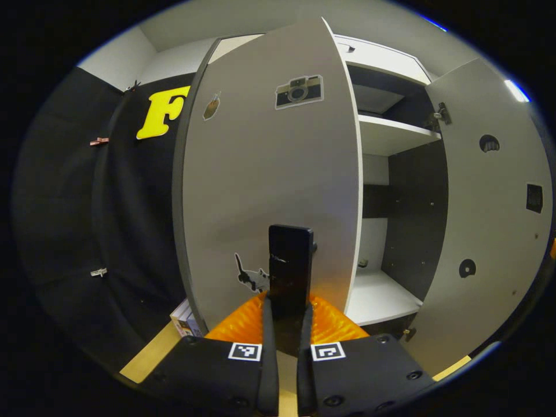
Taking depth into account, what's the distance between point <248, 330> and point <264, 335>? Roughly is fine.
approx 1 cm
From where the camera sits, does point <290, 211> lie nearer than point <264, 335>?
No
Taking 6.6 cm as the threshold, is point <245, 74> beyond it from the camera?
Yes
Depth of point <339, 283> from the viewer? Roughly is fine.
The depth is 13 cm.
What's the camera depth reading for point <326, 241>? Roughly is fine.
The camera is 13 cm from point <326, 241>.
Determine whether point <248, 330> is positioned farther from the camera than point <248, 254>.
No
